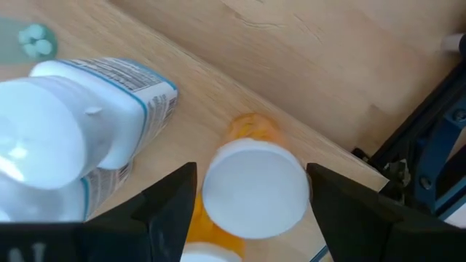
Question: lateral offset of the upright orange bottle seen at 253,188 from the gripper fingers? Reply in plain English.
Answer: I need to move sideways to line up with the upright orange bottle seen at 253,188, and the move is 0.2 centimeters left.

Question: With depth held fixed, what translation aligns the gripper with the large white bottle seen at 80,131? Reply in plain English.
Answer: For the TCP to aim directly at the large white bottle seen at 80,131, the required in-plane correction is 6.2 centimeters left and 2.8 centimeters up.

